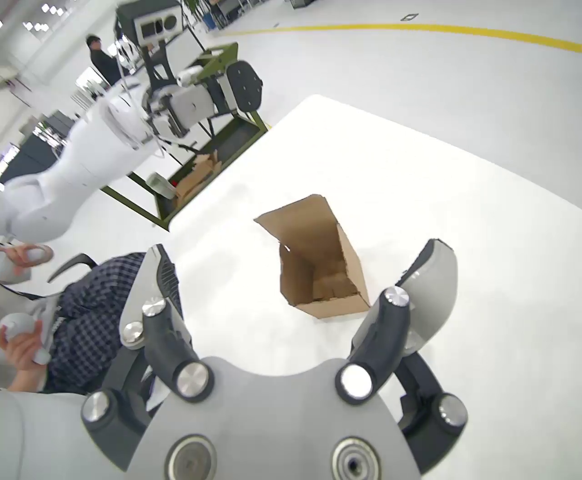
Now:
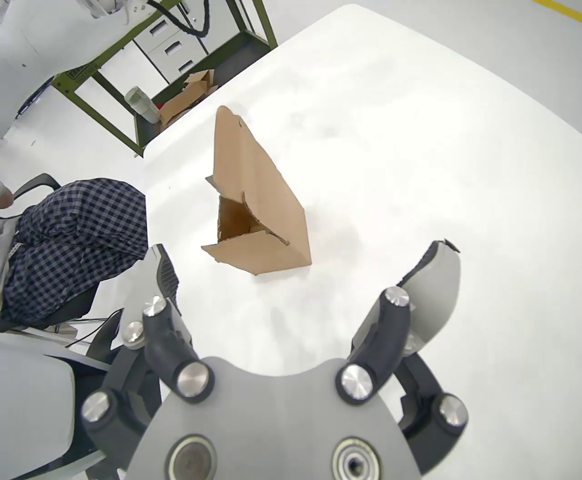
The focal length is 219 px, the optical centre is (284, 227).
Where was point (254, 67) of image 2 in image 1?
[250, 151]
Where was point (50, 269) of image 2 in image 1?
[91, 338]
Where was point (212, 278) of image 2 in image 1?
[237, 322]
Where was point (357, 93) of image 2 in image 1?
[327, 163]
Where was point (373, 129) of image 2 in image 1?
[343, 189]
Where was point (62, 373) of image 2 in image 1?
hidden
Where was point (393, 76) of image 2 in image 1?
[351, 147]
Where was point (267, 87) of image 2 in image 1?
[261, 166]
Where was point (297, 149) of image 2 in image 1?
hidden
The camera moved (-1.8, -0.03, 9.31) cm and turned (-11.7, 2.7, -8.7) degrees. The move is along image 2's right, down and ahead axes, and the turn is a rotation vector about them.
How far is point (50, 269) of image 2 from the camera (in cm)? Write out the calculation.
Same point in image 1: (91, 338)
Lens distortion: too large to triangulate
Depth by eye ≈ 56.6 cm
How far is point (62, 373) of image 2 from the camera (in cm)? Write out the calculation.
Same point in image 1: hidden, so can't triangulate
Depth by eye ≈ 30.2 cm
